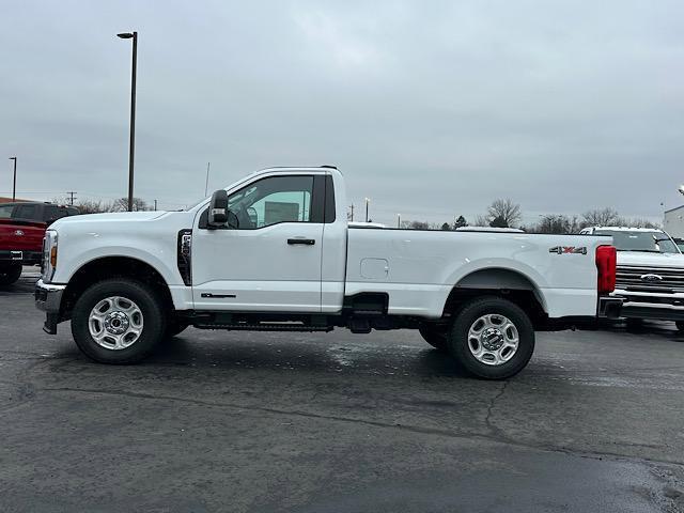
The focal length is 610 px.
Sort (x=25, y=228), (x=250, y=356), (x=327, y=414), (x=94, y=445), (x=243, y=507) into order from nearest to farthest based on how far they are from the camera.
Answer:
(x=243, y=507)
(x=94, y=445)
(x=327, y=414)
(x=250, y=356)
(x=25, y=228)

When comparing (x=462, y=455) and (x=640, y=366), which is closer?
(x=462, y=455)

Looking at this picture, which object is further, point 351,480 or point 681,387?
point 681,387

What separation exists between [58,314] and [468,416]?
14.7 ft

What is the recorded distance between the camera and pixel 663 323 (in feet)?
44.9

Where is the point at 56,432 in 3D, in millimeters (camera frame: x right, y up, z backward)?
(-2128, -1308, -4516)

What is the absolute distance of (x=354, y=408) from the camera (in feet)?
17.7

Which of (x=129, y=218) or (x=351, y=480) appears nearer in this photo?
(x=351, y=480)

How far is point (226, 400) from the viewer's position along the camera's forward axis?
218 inches

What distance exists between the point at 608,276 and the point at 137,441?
16.3 ft

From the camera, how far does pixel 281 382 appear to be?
6285 millimetres

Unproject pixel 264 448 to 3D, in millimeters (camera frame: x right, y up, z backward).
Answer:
(-555, -1375, -4348)

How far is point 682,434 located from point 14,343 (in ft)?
24.6

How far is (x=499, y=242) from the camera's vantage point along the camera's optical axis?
6.50 meters

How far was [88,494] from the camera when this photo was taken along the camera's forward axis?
353 centimetres

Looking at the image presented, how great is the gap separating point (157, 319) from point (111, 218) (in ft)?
4.12

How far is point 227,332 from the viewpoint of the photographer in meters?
9.45

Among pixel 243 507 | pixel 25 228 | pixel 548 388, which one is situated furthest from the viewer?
pixel 25 228

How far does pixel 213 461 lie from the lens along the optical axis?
4082 millimetres

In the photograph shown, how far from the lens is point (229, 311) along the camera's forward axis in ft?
21.8

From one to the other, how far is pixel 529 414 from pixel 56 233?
5.22 metres

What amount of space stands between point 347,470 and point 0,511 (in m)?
2.01

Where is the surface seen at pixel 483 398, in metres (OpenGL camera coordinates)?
(1.38, -1.38, -5.89)
